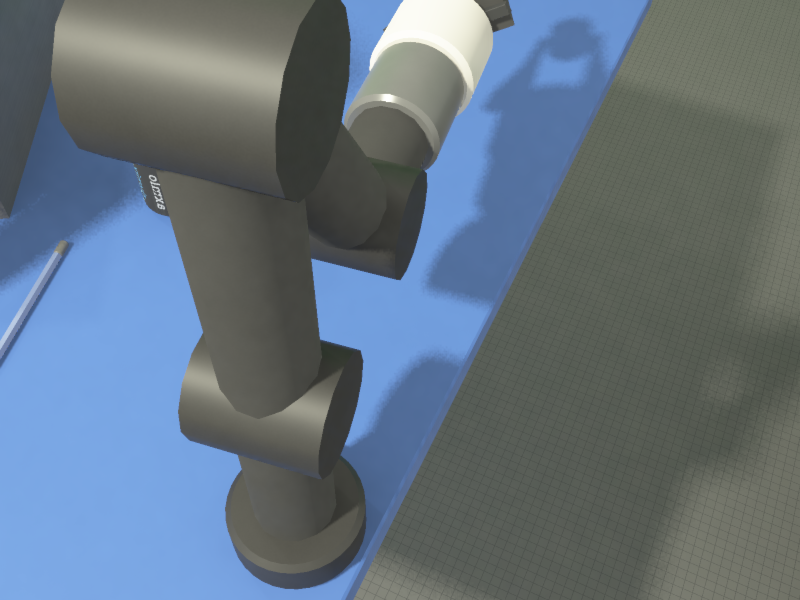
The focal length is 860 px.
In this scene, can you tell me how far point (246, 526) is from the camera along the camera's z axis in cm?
52.9

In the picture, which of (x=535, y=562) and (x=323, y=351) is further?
(x=535, y=562)

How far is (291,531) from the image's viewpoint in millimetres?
513

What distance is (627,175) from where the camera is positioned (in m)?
1.817

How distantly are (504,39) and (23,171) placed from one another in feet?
1.595

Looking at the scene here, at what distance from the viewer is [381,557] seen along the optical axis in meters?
1.303

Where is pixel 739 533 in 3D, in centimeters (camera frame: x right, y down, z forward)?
(52.4, 36.0, 133.4)

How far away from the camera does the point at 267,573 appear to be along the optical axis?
52.3 centimetres

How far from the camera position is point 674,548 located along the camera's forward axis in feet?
4.324

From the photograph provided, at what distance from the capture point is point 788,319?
5.216ft

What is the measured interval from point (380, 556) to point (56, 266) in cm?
77.3

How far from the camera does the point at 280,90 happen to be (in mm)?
244

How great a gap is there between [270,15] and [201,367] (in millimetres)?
209

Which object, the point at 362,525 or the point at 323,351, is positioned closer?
the point at 323,351

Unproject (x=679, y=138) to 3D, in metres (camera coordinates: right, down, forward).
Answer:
(0.611, -0.353, 1.891)

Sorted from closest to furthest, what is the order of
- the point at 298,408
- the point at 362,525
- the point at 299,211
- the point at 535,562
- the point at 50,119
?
the point at 299,211 < the point at 298,408 < the point at 362,525 < the point at 50,119 < the point at 535,562

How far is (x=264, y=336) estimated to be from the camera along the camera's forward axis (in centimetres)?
35.6

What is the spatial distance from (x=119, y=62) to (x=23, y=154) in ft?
1.887

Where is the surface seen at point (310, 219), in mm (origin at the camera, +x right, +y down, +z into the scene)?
(-41, -37, 398)

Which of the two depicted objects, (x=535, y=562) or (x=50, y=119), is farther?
(x=535, y=562)

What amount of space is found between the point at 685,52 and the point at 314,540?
1.876 metres

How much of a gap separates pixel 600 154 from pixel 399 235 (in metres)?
1.469

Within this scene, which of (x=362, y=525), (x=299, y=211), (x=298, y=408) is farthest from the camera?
(x=362, y=525)
